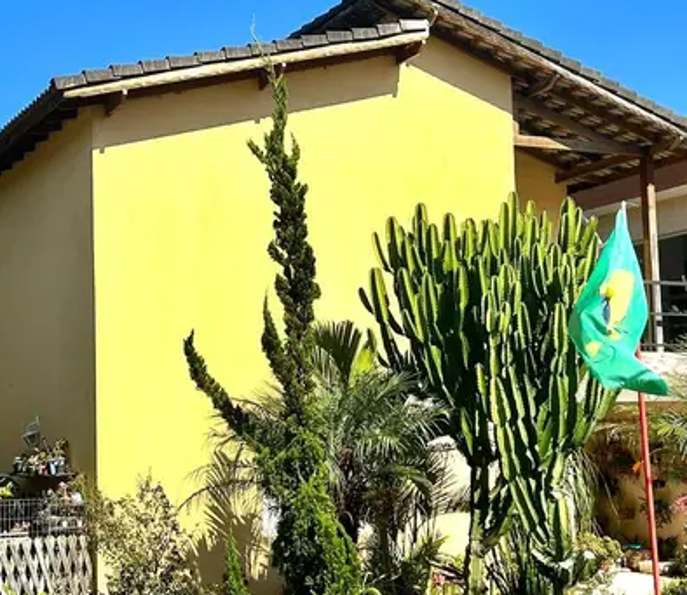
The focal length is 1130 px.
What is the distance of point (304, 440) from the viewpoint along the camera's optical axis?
8.53m

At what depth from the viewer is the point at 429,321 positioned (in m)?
9.73

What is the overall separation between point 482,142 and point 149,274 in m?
5.16

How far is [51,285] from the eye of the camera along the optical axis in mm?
13394

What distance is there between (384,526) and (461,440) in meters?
1.50

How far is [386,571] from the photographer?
10.4m

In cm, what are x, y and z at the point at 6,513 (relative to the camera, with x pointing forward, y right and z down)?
(1154, -344, 220)

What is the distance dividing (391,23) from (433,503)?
6.19 m

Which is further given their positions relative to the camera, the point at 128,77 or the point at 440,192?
the point at 440,192

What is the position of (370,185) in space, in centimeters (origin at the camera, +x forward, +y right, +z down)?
(1404, 33, -138)

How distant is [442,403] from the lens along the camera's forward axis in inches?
389

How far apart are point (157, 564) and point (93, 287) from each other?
2.97 metres

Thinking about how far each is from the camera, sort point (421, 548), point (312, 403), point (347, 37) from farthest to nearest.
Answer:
point (347, 37) > point (421, 548) > point (312, 403)

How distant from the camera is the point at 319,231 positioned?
44.6 feet

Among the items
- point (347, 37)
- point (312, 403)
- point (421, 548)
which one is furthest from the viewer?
point (347, 37)

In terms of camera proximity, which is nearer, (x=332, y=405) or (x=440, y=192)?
(x=332, y=405)

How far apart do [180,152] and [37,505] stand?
411 centimetres

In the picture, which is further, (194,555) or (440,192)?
(440,192)

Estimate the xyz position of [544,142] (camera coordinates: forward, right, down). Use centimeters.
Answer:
(1605, 284, -219)

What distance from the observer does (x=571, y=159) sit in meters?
17.8

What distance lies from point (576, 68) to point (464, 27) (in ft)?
5.83

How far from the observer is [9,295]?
15.0m

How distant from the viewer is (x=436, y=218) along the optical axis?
14.5 meters
